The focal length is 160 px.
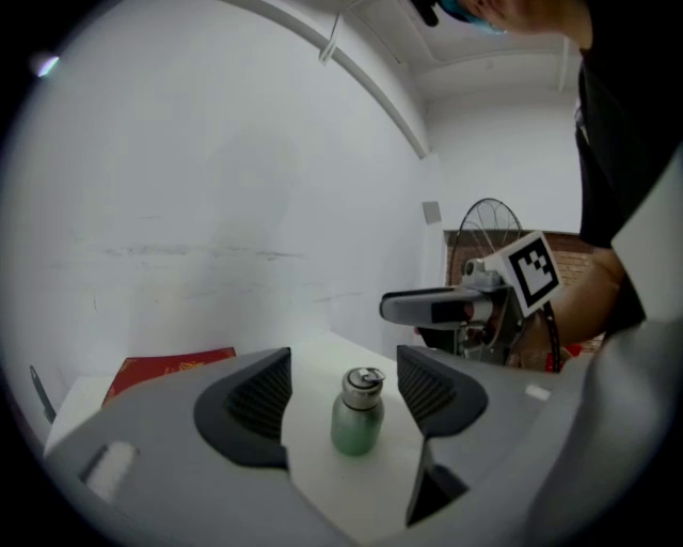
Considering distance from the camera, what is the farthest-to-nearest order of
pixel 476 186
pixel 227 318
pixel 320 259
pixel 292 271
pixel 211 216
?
pixel 476 186 > pixel 320 259 > pixel 292 271 > pixel 227 318 > pixel 211 216

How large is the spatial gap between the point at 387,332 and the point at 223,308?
0.93 m

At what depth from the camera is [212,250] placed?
0.31 metres

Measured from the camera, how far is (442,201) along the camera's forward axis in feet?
4.45

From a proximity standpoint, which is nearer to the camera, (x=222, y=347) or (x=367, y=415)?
(x=367, y=415)

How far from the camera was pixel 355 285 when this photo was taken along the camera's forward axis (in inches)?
27.82

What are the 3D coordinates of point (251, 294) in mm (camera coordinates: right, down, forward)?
(-242, 59, 389)

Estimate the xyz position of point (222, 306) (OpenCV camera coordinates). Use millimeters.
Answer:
(-295, 83, 336)

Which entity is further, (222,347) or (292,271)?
(292,271)

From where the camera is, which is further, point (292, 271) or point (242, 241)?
point (292, 271)

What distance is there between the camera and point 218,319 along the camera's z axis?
32.7 centimetres

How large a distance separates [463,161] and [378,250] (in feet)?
4.79

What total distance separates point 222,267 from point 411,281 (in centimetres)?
122.3

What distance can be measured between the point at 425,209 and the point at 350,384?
1.61m

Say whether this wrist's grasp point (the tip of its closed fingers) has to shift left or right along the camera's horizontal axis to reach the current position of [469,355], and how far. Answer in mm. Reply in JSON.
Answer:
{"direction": "right", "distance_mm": 136}

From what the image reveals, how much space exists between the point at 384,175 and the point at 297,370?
100.4 centimetres

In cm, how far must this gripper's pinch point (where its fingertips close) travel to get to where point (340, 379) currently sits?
31.3

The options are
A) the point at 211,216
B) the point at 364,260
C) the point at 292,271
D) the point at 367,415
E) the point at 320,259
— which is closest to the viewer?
the point at 367,415

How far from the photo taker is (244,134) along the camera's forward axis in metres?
0.32

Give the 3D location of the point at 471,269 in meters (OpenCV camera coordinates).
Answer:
(0.156, -0.003, 0.166)

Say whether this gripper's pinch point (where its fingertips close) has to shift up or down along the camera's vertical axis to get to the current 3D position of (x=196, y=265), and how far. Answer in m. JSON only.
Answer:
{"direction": "up", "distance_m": 0.068}

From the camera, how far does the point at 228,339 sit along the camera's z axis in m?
0.35

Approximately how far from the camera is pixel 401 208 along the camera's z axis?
1015 millimetres

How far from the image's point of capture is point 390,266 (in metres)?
0.93

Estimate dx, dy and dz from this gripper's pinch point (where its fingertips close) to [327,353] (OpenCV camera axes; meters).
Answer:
(-0.057, 0.195, 0.351)

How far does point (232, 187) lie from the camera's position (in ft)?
1.07

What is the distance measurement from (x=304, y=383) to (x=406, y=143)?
1650 mm
